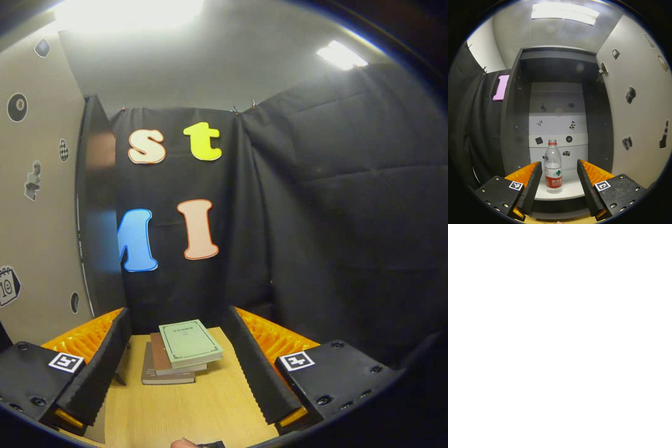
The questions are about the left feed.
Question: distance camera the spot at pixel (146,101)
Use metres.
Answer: About 0.809 m

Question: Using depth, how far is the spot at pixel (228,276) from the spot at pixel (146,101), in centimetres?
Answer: About 108.4 cm

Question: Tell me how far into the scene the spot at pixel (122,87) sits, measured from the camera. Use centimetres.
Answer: About 76.1 cm

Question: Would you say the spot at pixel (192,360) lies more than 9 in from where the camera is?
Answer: Yes

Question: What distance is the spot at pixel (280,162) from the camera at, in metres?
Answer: About 0.795 m

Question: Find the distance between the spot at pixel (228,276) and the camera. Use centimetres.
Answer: About 86.6 cm

